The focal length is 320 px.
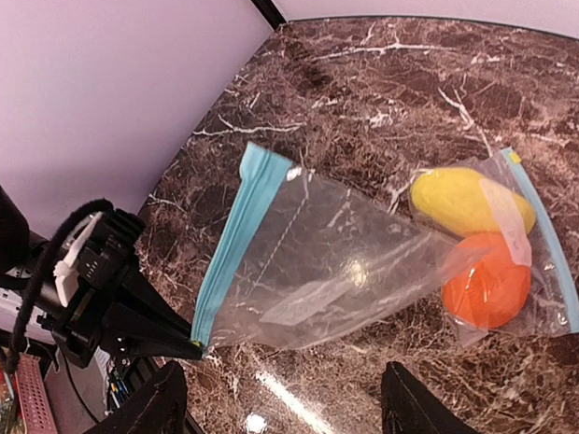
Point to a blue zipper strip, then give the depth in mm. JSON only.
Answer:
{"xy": [237, 234], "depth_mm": 136}

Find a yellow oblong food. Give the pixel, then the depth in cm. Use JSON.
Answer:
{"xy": [459, 201], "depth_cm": 24.6}

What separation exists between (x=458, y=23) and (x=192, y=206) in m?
0.537

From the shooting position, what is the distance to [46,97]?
0.450 m

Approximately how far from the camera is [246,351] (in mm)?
350

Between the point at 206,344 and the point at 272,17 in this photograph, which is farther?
the point at 272,17

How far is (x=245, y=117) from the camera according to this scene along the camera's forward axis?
0.561 meters

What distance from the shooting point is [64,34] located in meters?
0.429

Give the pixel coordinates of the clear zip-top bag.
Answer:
(347, 264)

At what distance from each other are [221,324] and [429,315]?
0.615 ft

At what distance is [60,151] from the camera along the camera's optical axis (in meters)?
0.503

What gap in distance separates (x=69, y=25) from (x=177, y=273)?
1.675 ft

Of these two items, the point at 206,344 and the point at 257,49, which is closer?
the point at 206,344

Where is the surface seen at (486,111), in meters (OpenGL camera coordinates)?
(0.235, 0.126, -0.319)

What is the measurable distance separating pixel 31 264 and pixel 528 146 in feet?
1.571

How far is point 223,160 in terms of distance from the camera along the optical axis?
53.6 centimetres

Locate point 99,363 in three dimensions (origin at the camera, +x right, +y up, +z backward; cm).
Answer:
(-35.4, -27.4, -48.2)

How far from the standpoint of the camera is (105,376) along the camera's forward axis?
45.7 cm

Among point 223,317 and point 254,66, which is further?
point 254,66

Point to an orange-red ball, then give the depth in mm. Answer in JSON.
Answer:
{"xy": [487, 283], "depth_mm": 192}

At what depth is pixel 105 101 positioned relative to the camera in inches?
21.01
